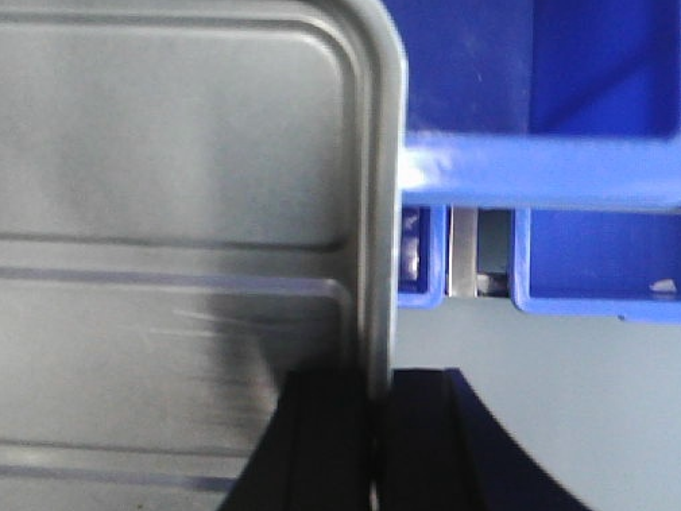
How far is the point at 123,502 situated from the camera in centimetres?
14.5

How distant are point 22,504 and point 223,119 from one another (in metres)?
0.10

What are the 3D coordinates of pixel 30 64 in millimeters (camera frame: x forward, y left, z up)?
(120, 55, 34)

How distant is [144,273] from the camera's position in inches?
4.96

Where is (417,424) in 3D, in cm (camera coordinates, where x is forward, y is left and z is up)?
(9.6, -1.1, -2.4)

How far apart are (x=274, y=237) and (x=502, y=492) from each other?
6.2 centimetres

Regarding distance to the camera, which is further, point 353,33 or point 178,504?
point 178,504

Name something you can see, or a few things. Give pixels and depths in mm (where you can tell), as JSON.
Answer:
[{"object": "tray", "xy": [136, 135], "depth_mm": 118}, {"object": "box", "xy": [568, 68]}]

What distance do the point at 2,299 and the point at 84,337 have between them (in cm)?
1.7

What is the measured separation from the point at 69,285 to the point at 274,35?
0.06 meters

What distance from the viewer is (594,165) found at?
15.3cm

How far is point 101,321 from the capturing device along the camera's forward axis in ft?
0.42

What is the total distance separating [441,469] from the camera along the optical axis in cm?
8.7

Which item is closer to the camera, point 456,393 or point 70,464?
point 456,393

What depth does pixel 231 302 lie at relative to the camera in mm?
123

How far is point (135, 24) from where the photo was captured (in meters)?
0.12

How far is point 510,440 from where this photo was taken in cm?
9.0
